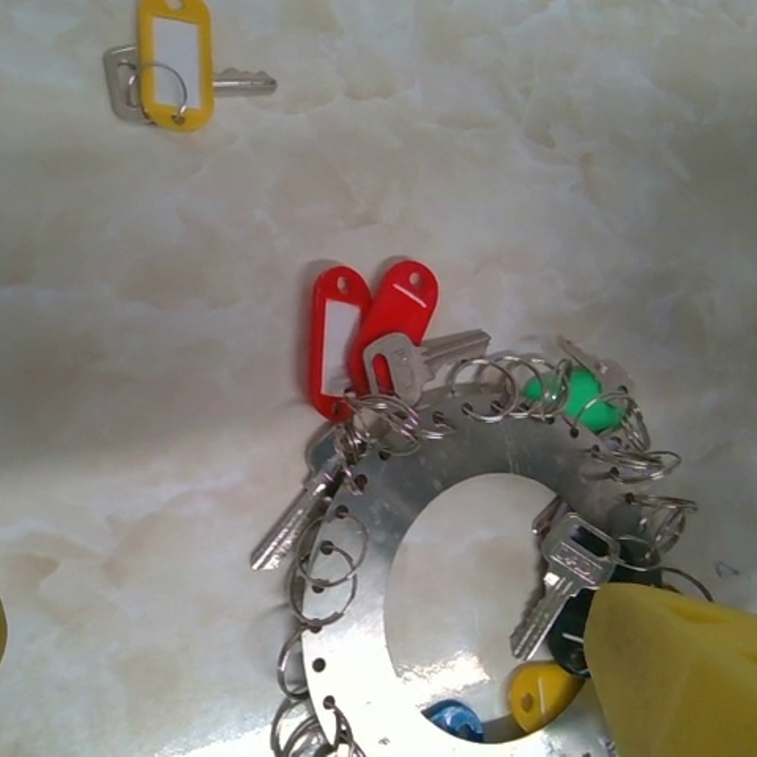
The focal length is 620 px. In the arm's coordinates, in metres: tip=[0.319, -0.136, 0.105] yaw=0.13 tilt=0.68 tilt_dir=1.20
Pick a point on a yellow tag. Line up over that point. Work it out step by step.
Yellow tag: pixel (172, 60)
Spot straight below the gripper: (182, 540)
Error right in the image ≈ -0.008 m
Error up in the image ≈ 0.144 m
Image right, in the arm's axes = (cos(yaw), sin(yaw)) = (cos(0.13), sin(0.13)) = (0.992, 0.130)
Image up, in the arm's axes = (-sin(yaw), cos(yaw)) = (-0.130, 0.992)
Move = error right * image right + error up * image up = -0.008 * (0.992, 0.130) + 0.144 * (-0.130, 0.992) = (-0.027, 0.142) m
New position = tip + move = (0.319, -0.136) + (-0.027, 0.142) = (0.292, 0.006) m
Distance to move = sqrt((-0.027)^2 + 0.142^2) = 0.145 m
Lined up before moving (within 0.02 m)? 0.145 >= 0.02, so no
